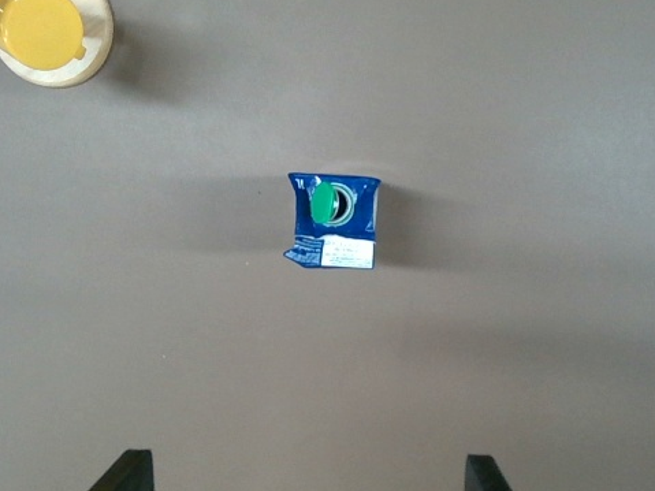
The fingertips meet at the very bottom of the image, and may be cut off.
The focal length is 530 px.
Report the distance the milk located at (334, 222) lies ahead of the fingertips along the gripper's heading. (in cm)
24.7 centimetres.
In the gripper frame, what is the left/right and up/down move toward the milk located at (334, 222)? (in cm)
Right by 0.3 centimetres and up by 8.7 centimetres.
